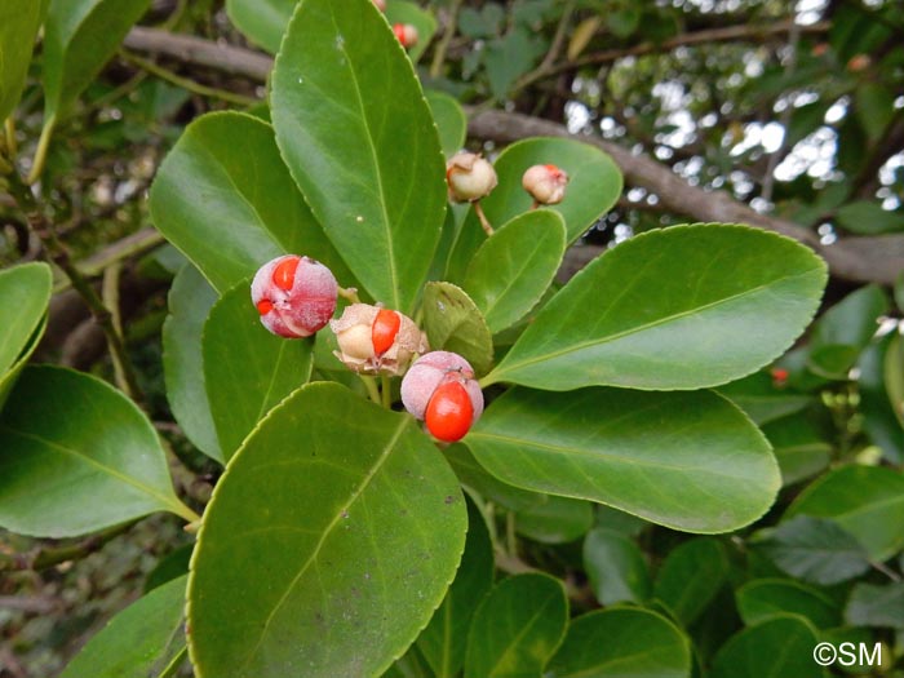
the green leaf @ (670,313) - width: 20 mm.
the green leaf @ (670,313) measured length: 45 mm.
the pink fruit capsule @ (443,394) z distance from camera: 116 mm.
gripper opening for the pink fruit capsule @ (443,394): 10 mm.
